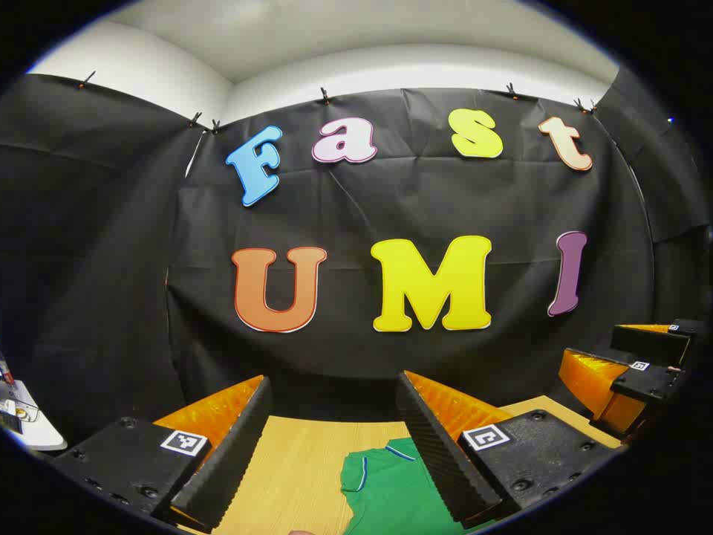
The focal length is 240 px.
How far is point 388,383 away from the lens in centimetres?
60.0

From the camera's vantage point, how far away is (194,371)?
1.971ft

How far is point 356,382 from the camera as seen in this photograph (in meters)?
0.599

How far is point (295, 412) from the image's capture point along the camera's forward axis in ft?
1.943

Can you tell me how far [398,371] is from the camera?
23.59 inches

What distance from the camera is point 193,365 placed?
1.978ft

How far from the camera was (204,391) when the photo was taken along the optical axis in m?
0.598

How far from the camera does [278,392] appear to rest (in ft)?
1.950
